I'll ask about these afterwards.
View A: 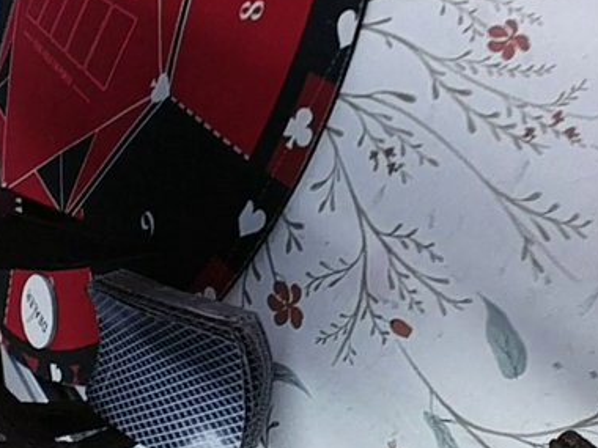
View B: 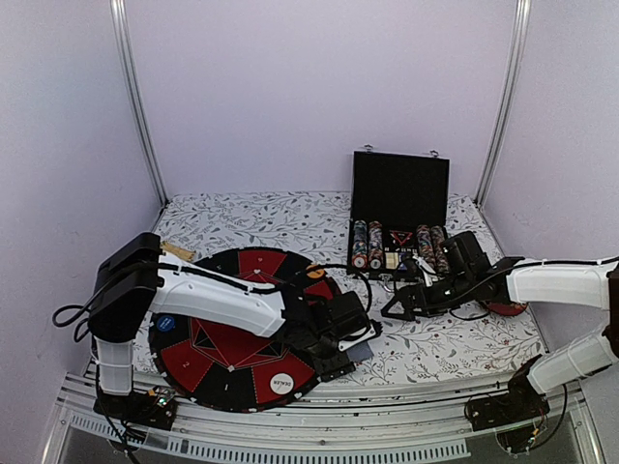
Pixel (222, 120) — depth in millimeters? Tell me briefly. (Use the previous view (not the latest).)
The distance between the lens and pixel (222, 120) is 225 mm.
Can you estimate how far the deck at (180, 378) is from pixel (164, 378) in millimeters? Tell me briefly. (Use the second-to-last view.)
The vector from pixel (164, 378) to the deck at (180, 378) has a length of 8 mm.
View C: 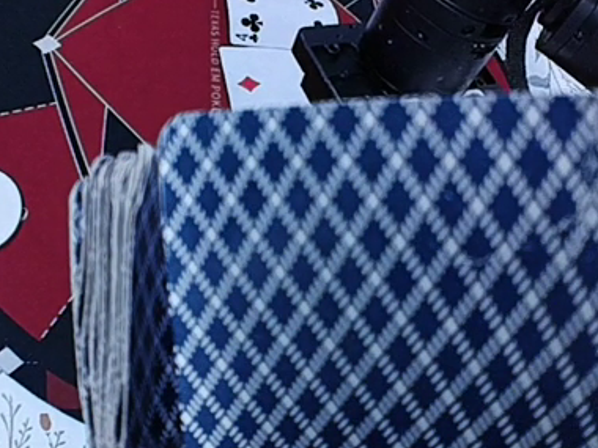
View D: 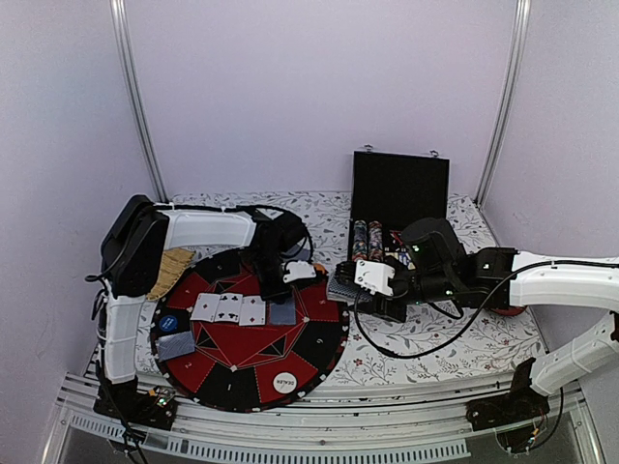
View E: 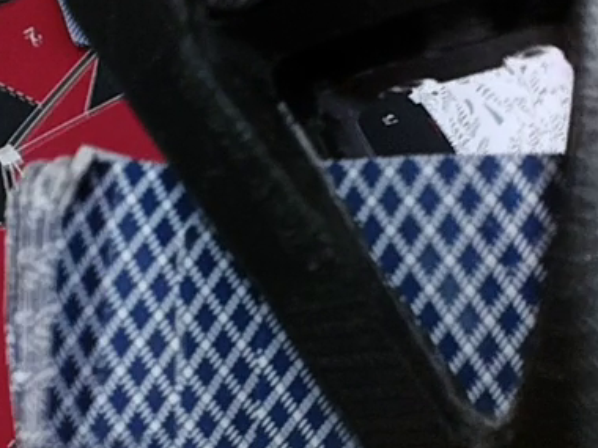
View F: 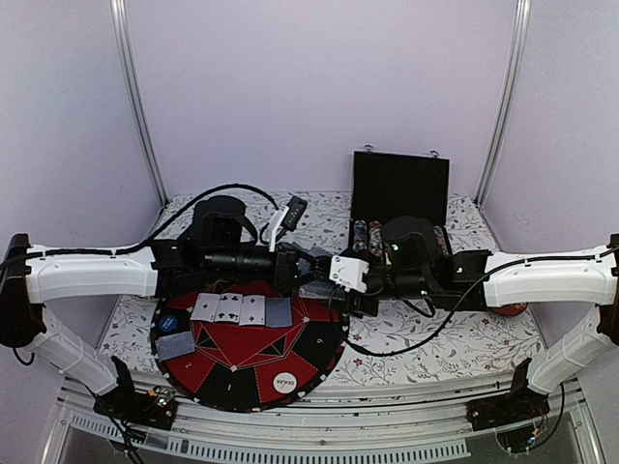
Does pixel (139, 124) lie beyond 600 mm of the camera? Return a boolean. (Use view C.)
False
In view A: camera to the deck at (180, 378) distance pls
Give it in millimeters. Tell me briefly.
The deck at (180, 378) has a depth from the camera of 190 mm.
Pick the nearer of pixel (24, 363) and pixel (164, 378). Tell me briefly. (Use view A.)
Comparing how far pixel (24, 363) and pixel (164, 378) are from the camera, the nearer is pixel (164, 378).
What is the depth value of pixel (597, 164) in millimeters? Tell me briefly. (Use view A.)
Relative to the camera, pixel (597, 164) sits at a depth of 136 mm.
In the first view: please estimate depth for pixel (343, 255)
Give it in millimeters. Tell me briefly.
The range from the camera to pixel (343, 255) is 186 mm.
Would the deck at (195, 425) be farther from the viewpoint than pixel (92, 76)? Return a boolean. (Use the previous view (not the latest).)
False
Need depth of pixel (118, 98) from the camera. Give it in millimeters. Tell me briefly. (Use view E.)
Pixel (118, 98) lies at roughly 344 mm from the camera.
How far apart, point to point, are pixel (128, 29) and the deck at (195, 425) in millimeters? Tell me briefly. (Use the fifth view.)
Pixel (128, 29) and the deck at (195, 425) are 44 mm apart.
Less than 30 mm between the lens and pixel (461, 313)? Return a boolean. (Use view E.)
False
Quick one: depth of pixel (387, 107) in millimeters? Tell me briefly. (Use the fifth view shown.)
Along the camera's viewing axis, pixel (387, 107) is 468 mm out.
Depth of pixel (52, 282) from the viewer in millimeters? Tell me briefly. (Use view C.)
The camera is separated from pixel (52, 282) by 250 mm.
